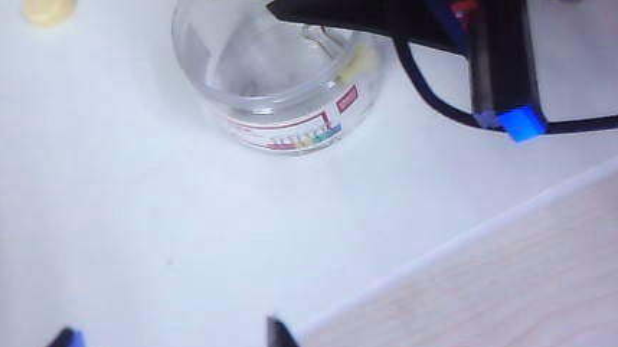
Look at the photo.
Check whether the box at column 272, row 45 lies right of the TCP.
yes
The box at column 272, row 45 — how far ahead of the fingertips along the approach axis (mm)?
Around 288 millimetres to go.
